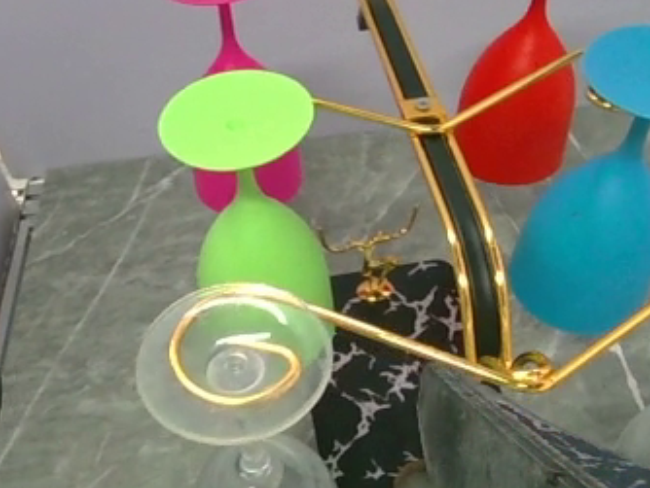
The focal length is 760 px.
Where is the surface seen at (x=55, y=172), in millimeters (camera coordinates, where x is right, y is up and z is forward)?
(-289, 78, 792)

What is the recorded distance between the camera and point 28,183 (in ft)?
2.614

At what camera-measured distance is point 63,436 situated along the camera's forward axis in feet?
1.896

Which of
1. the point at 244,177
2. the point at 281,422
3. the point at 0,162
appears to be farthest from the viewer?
the point at 0,162

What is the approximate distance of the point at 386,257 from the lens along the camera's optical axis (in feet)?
2.083

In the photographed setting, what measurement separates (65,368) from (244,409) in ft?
1.373

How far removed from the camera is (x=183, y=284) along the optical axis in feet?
2.229

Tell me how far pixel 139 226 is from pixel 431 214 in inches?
10.91

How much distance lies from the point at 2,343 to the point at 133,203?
192 millimetres

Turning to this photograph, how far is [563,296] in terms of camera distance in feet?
1.550

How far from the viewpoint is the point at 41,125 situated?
0.752 metres

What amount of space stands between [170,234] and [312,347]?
18.75 inches

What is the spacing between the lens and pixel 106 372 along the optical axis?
2.025ft

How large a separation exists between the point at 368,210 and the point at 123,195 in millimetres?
247

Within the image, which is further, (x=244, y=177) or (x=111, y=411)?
(x=111, y=411)

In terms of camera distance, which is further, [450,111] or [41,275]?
[450,111]

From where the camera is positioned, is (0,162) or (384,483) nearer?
(384,483)

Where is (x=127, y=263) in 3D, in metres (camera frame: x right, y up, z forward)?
(-0.185, -0.018, 0.698)

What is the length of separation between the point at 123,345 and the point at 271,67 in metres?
0.304

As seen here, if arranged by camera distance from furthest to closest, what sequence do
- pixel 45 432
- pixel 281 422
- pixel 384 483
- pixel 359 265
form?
pixel 359 265, pixel 45 432, pixel 384 483, pixel 281 422

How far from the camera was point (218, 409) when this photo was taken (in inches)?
9.97

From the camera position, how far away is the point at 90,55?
2.304 feet

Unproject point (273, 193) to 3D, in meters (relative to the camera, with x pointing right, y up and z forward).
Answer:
(-0.038, 0.036, 0.550)
